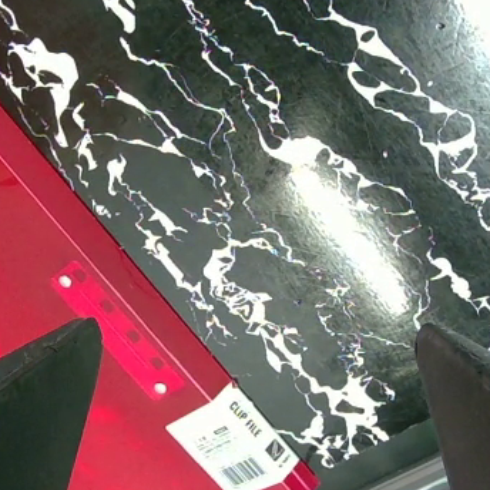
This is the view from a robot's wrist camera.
| width across the white tag | 7.0 cm. |
| the white tag distance from lens | 34.6 cm. |
